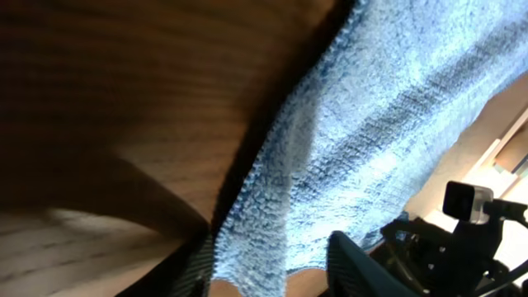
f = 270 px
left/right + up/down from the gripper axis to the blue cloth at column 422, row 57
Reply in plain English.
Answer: Move the gripper 7.1 cm to the right and 5.7 cm up.
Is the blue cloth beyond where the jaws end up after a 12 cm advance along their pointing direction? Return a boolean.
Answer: False
